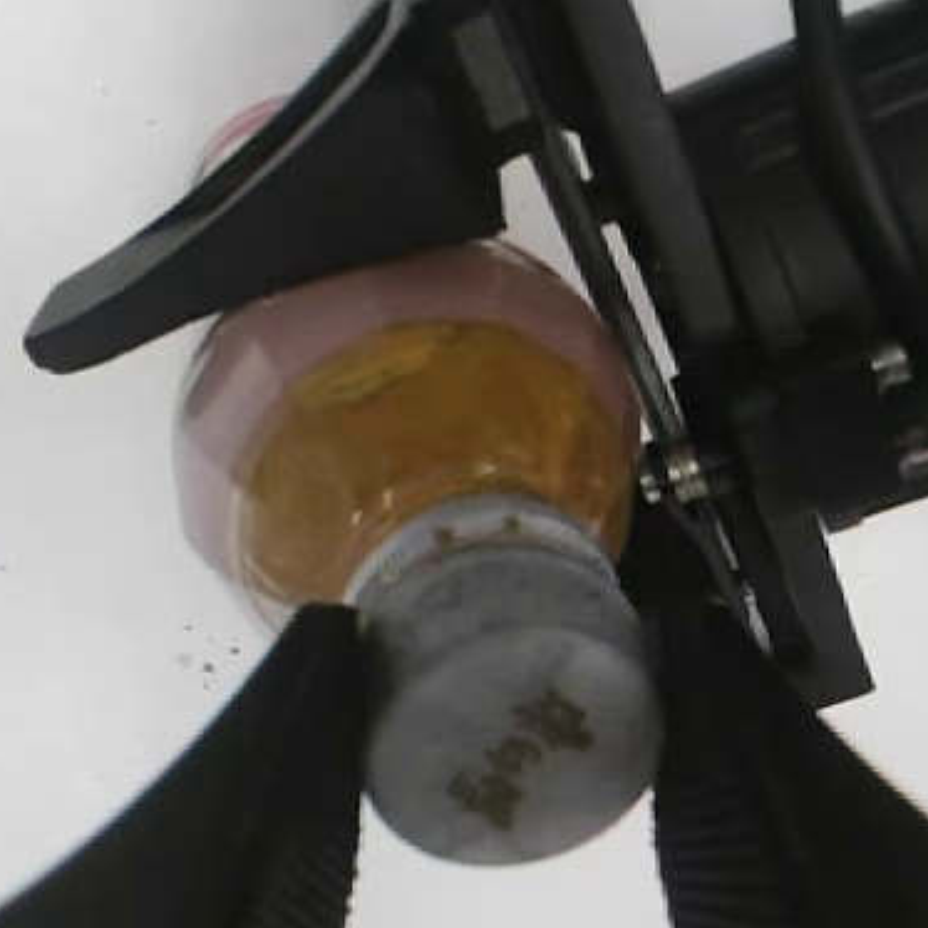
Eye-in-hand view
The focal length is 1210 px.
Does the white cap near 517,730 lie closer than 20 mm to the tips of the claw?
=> yes
